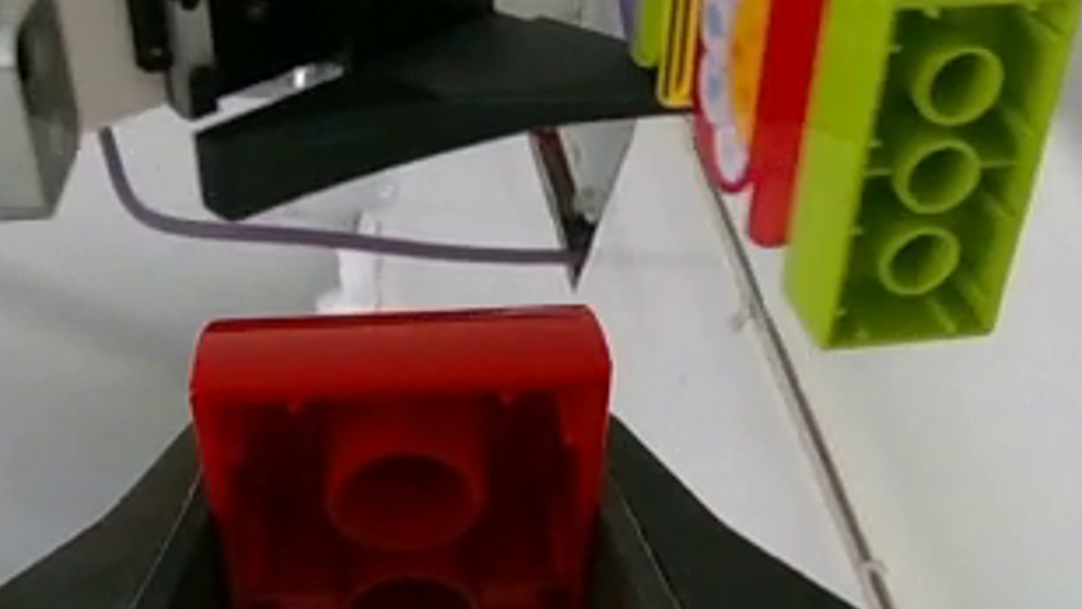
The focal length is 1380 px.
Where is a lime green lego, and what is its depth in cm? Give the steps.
Position in the image: (947, 43)
Endpoints: (808, 127), (1039, 167)
Span in pixels = √((1039 - 808)² + (167 - 127)²) = 234 px
Real span ≈ 3.5 cm
Distance = focal length × real span / span in pixels = 1380 × 3.5 / 234 = 20.6 cm
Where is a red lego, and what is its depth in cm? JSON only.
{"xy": [400, 463], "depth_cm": 11.3}
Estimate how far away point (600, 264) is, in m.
0.62
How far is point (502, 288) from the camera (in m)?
0.76
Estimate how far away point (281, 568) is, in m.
0.12
